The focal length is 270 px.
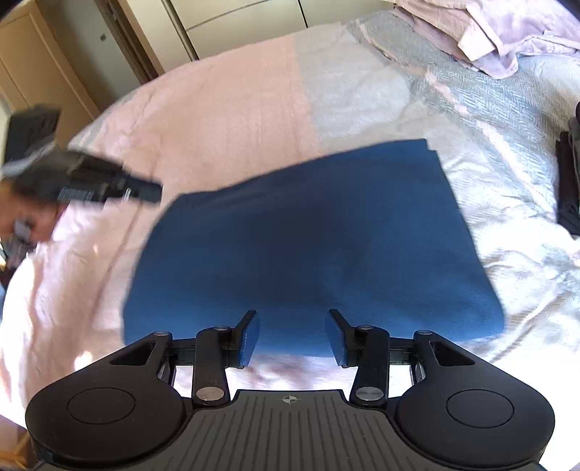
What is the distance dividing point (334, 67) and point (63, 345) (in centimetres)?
69.7

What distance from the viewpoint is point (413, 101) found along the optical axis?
0.338 m

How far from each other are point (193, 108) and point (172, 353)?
617 millimetres

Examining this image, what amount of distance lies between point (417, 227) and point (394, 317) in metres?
0.083

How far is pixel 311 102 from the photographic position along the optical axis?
40.8cm

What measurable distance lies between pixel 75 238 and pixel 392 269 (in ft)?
1.711

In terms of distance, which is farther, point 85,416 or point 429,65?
point 429,65

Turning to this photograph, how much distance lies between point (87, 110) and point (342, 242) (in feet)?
6.074

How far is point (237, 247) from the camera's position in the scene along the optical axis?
9.64 inches

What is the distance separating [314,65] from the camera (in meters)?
0.511

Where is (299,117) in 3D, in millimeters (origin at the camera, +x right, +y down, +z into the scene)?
(21, -209, 389)

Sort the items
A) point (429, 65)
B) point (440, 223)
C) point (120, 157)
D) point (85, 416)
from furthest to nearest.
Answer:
point (120, 157) → point (429, 65) → point (440, 223) → point (85, 416)

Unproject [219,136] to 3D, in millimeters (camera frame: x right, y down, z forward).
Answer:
(-111, -195, 423)

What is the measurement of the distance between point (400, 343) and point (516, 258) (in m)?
0.179

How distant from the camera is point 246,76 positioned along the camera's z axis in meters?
0.577

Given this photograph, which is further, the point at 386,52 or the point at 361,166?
the point at 386,52

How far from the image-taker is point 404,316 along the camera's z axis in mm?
173

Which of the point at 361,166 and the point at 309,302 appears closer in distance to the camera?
the point at 309,302

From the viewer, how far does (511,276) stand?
16.2 cm

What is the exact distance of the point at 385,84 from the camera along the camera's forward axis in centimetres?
38.8

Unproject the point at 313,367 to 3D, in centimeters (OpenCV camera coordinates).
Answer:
(1.9, 7.9, 17.5)

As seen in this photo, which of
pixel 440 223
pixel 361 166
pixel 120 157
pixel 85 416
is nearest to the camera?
pixel 85 416

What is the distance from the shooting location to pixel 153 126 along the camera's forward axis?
0.567 meters
